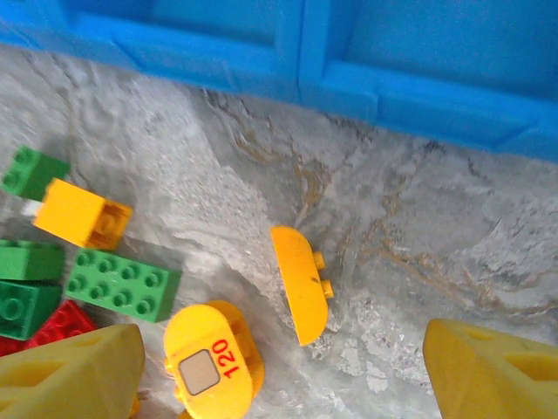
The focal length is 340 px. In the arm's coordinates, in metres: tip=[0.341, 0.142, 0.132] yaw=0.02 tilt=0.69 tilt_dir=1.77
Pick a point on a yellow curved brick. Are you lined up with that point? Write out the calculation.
Yellow curved brick: pixel (298, 283)
Spot straight below the gripper: (307, 316)
Gap right in the image ≈ -0.004 m
Gap up in the image ≈ 0.017 m
Image right, in the arm's axes = (cos(yaw), sin(yaw)) = (cos(0.02), sin(0.02)) = (1.000, 0.020)
Image up, in the arm's axes = (-sin(yaw), cos(yaw)) = (-0.020, 1.000)
Move = gap right * image right + gap up * image up = -0.004 * (1.000, 0.020) + 0.017 * (-0.020, 1.000) = (-0.004, 0.017) m
New position = tip + move = (0.341, 0.142) + (-0.004, 0.017) = (0.337, 0.159) m
Length of the move = sqrt((-0.004)^2 + 0.017^2) = 0.017 m
Lined up (within 0.02 m)? 0.017 < 0.02, so yes
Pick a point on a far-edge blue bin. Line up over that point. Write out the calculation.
Far-edge blue bin: pixel (305, 78)
Spot straight below the gripper: (307, 316)
Gap right in the image ≈ 0.005 m
Gap up in the image ≈ 0.117 m
Image right, in the arm's axes = (cos(yaw), sin(yaw)) = (cos(0.02), sin(0.02)) = (1.000, 0.020)
Image up, in the arm's axes = (-sin(yaw), cos(yaw)) = (-0.020, 1.000)
Move = gap right * image right + gap up * image up = 0.005 * (1.000, 0.020) + 0.117 * (-0.020, 1.000) = (0.003, 0.117) m
New position = tip + move = (0.341, 0.142) + (0.003, 0.117) = (0.344, 0.259) m
Length of the move = sqrt(0.003^2 + 0.117^2) = 0.117 m
Already lined up (within 0.02 m)? 0.117 >= 0.02, so no
